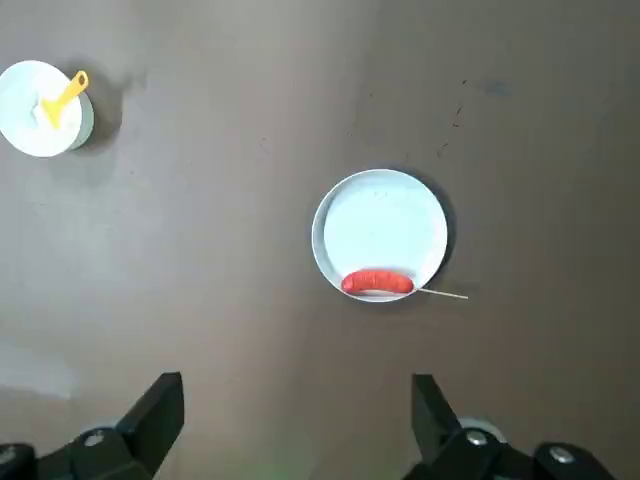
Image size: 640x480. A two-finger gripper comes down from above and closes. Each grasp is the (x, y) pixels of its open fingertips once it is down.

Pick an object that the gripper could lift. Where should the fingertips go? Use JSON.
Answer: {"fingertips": [[378, 260], [401, 302]]}

